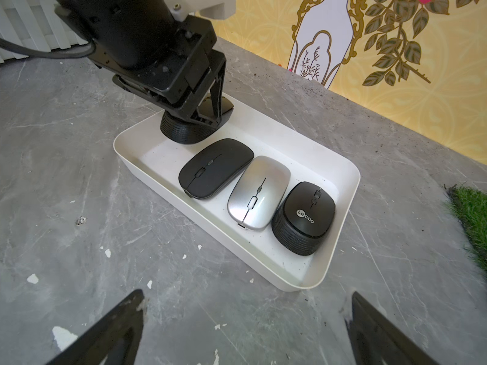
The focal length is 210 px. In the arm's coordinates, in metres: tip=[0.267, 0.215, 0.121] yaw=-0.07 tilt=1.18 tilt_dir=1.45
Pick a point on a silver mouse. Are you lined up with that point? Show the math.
Silver mouse: pixel (262, 184)
Spot straight below the gripper: (221, 333)
Offset right in the image ≈ 0.040 m
Offset up in the image ≈ 0.144 m
Image right, in the arm's axes = (cos(yaw), sin(yaw)) = (cos(-0.07), sin(-0.07)) = (0.998, -0.070)
Image up, in the arm's axes = (-sin(yaw), cos(yaw)) = (0.070, 0.998)
Move = offset right * image right + offset up * image up = 0.040 * (0.998, -0.070) + 0.144 * (0.070, 0.998) = (0.050, 0.141) m
New position = tip + move = (0.267, 0.215) + (0.050, 0.141) = (0.317, 0.356) m
Distance to move = sqrt(0.050^2 + 0.141^2) = 0.150 m
Lined up (within 0.02 m)? 0.150 >= 0.02, so no
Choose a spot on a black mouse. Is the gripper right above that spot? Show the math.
Black mouse: pixel (211, 169)
Spot straight below the gripper: (221, 333)
Offset right in the image ≈ -0.026 m
Offset up in the image ≈ 0.165 m
Image right, in the arm's axes = (cos(yaw), sin(yaw)) = (cos(-0.07), sin(-0.07)) = (0.998, -0.070)
Image up, in the arm's axes = (-sin(yaw), cos(yaw)) = (0.070, 0.998)
Move = offset right * image right + offset up * image up = -0.026 * (0.998, -0.070) + 0.165 * (0.070, 0.998) = (-0.014, 0.166) m
New position = tip + move = (0.267, 0.215) + (-0.014, 0.166) = (0.253, 0.381) m
Distance to move = sqrt((-0.014)^2 + 0.166^2) = 0.167 m
Lined up (within 0.02 m)? 0.167 >= 0.02, so no
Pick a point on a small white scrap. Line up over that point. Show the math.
Small white scrap: pixel (65, 337)
Spot straight below the gripper: (221, 333)
Offset right in the image ≈ -0.125 m
Offset up in the image ≈ -0.006 m
Image right, in the arm's axes = (cos(yaw), sin(yaw)) = (cos(-0.07), sin(-0.07)) = (0.998, -0.070)
Image up, in the arm's axes = (-sin(yaw), cos(yaw)) = (0.070, 0.998)
Move = offset right * image right + offset up * image up = -0.125 * (0.998, -0.070) + (-0.006) * (0.070, 0.998) = (-0.125, 0.003) m
New position = tip + move = (0.267, 0.215) + (-0.125, 0.003) = (0.142, 0.218) m
Distance to move = sqrt((-0.125)^2 + 0.003^2) = 0.125 m
Lined up before the move (within 0.02 m)? 0.125 >= 0.02, so no
